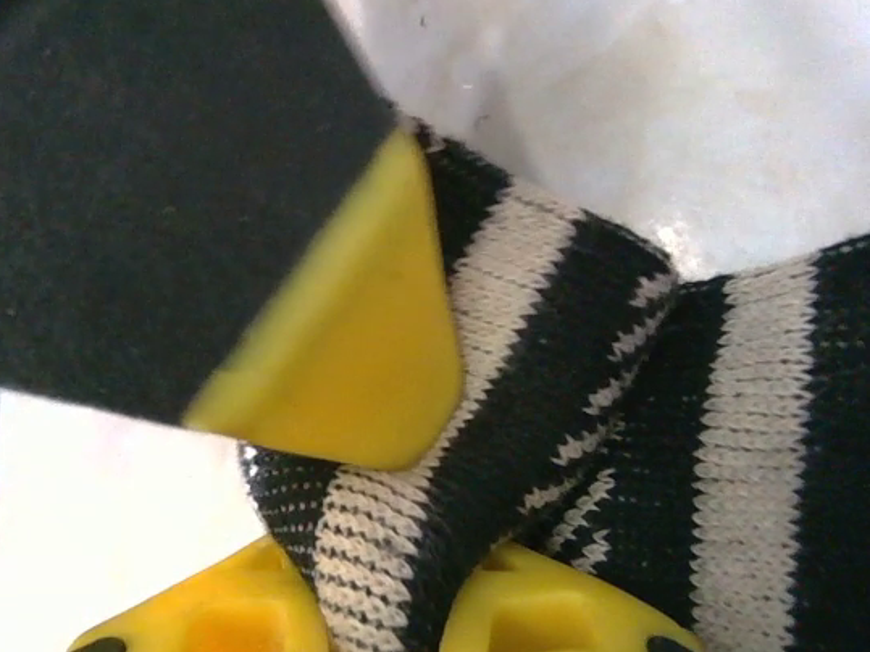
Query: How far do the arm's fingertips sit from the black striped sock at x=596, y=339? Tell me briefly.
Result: 4.7 cm.
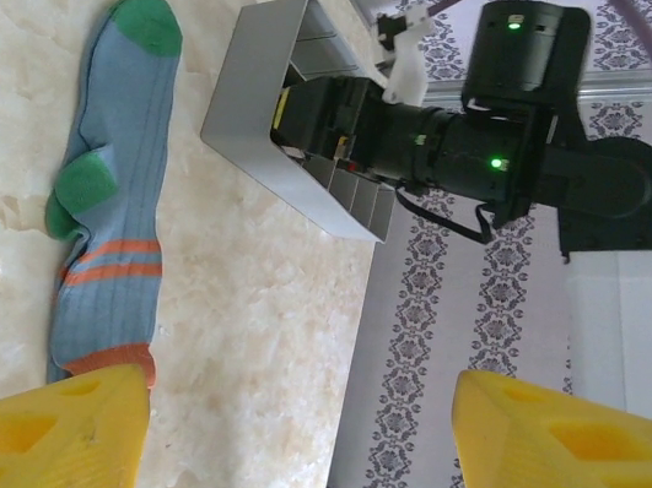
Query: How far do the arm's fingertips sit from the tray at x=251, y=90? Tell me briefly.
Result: 36.7 cm.
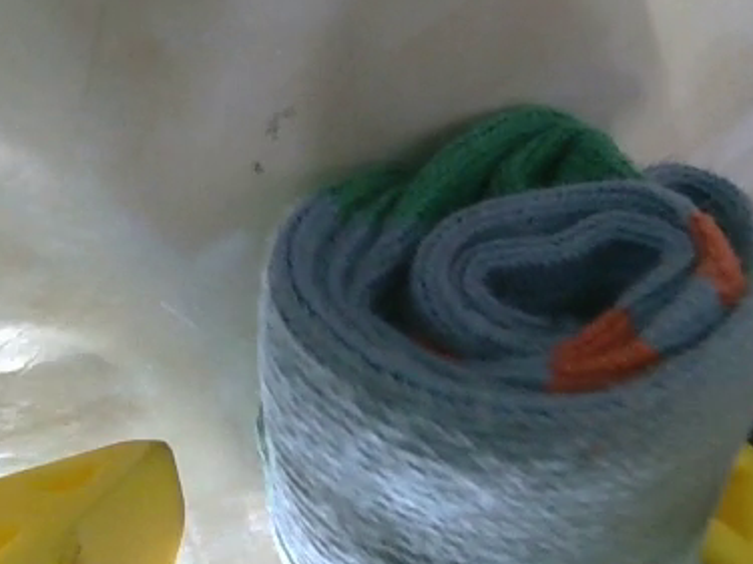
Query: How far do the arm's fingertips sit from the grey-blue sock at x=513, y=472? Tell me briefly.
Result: 2.3 cm.
